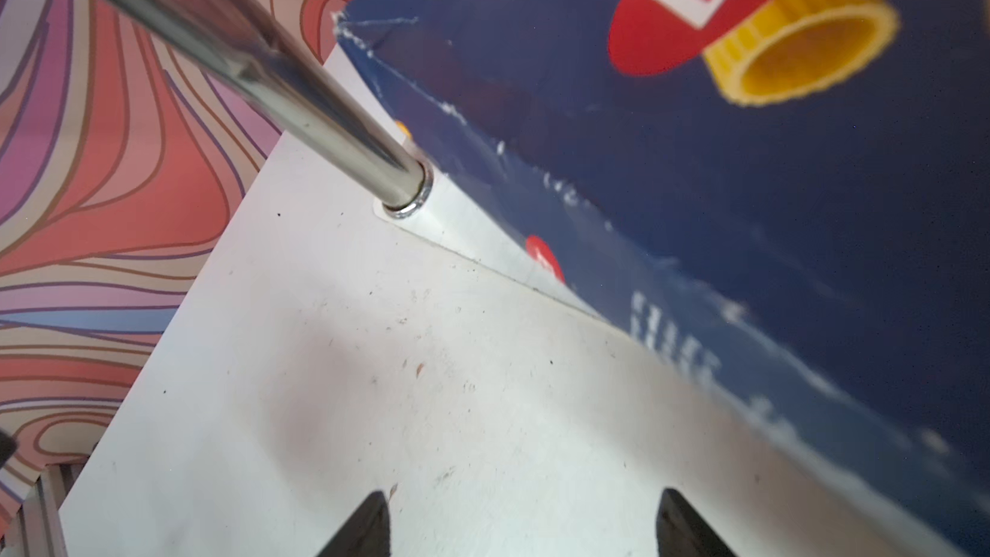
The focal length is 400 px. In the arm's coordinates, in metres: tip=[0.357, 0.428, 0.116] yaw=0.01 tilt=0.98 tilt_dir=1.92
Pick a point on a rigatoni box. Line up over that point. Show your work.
Rigatoni box: at (834, 205)
Going straight down, the gripper lands at: (611, 498)
Gap right in the image ≈ 0.065 m
Gap up in the image ≈ 0.035 m
Image right, in the arm's axes = (cos(yaw), sin(yaw)) = (cos(0.01), sin(0.01)) = (1.000, 0.010)
Image up, in the arm's axes = (-sin(yaw), cos(yaw)) = (-0.010, 1.000)
Move = gap right × image right + gap up × image up = 0.065 × (1.000, 0.010) + 0.035 × (-0.010, 1.000) = (0.065, 0.036) m
New position = tip + move = (0.357, 0.428) + (0.065, 0.036) = (0.422, 0.464) m
Length of the move = √(0.065² + 0.036²) = 0.074 m
Lined up already (within 0.02 m)? 0.074 ≥ 0.02, so no
